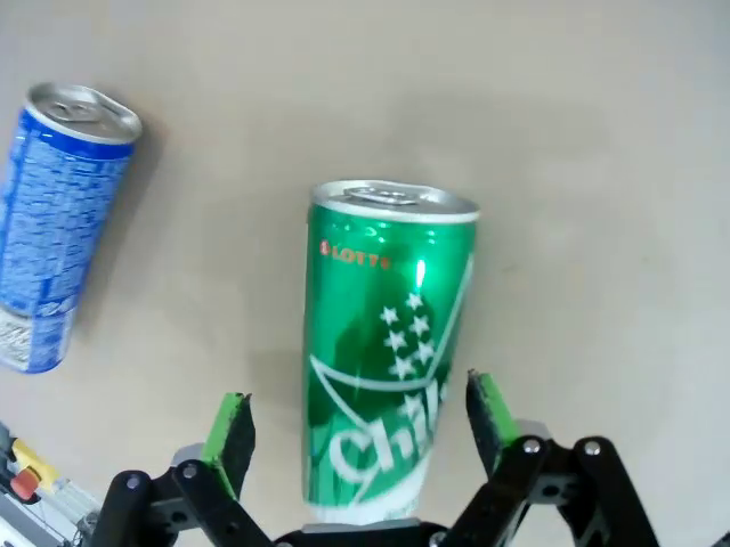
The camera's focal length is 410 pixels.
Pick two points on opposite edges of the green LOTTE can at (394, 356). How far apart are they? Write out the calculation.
Physical size ~ 4.6 cm
Edges: (303, 345), (450, 363)
Size in the image = sqrt((450 - 303)**2 + (363 - 345)**2) = 148 px
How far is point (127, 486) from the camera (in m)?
0.09
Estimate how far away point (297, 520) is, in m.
0.22
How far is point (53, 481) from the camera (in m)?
0.43
